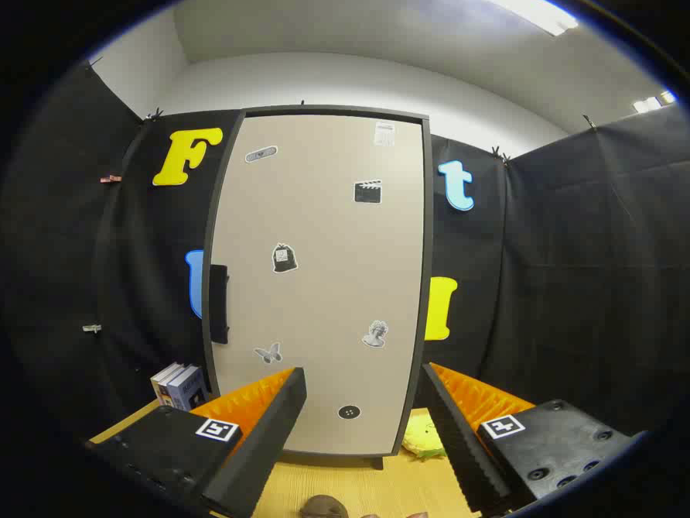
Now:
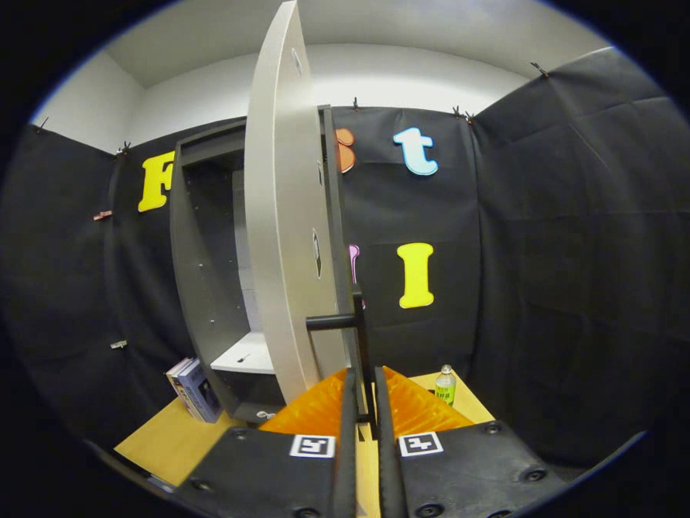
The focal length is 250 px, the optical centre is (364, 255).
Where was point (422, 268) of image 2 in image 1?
[445, 302]
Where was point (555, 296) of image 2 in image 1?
[562, 340]
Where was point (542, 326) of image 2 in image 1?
[545, 368]
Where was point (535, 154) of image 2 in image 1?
[565, 204]
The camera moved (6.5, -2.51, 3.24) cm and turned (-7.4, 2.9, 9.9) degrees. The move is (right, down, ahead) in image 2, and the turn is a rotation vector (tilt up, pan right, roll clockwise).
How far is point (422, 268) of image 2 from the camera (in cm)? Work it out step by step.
Match in image 1: (445, 302)
Lens distortion: too large to triangulate
Depth ≈ 104.8 cm
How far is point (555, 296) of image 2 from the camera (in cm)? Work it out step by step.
Match in image 1: (562, 340)
Lens distortion: too large to triangulate
Depth ≈ 70.3 cm
